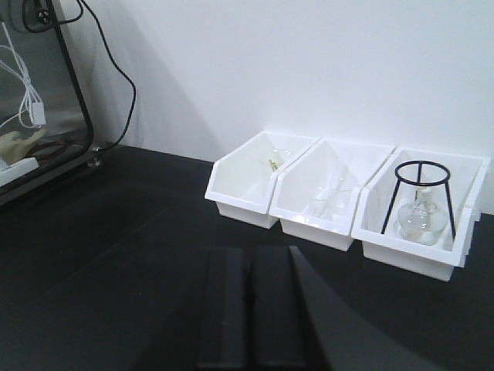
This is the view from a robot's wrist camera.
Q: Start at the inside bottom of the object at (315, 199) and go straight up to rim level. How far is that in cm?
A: 10.4
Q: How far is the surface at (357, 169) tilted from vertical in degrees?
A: 5
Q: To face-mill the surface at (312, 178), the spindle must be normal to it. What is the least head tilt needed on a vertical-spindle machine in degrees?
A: 87
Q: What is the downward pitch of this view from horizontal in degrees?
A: 28
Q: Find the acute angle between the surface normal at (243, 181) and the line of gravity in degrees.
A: 88
